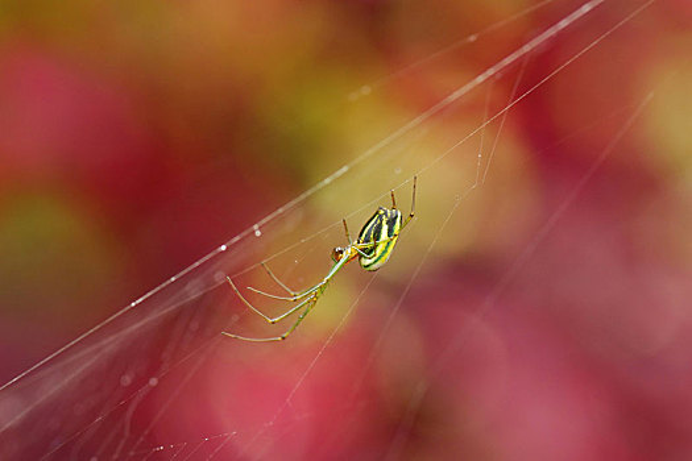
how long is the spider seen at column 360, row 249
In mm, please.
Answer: 22 mm
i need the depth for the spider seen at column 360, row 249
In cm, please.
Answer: 10.9 cm
